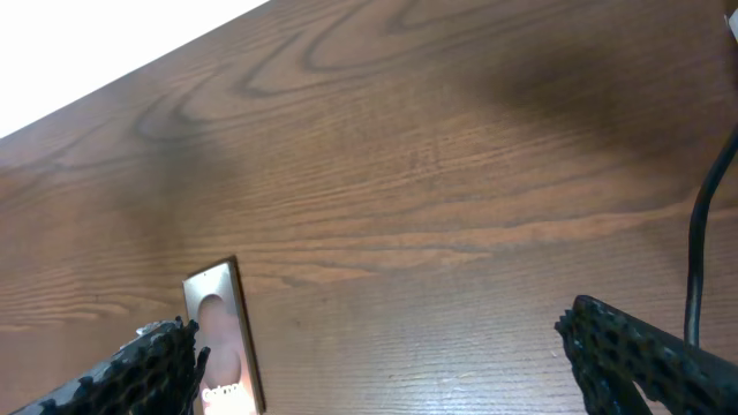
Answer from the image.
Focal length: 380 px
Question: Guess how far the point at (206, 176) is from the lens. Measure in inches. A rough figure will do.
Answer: 18 in

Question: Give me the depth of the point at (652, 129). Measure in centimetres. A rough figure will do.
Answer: 28 cm

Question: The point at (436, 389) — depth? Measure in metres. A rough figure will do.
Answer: 0.31 m

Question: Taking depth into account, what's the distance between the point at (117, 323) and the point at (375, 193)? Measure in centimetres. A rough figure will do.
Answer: 39 cm

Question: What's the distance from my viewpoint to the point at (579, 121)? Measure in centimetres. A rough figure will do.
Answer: 30 cm

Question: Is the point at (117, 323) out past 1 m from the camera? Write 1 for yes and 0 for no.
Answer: 0

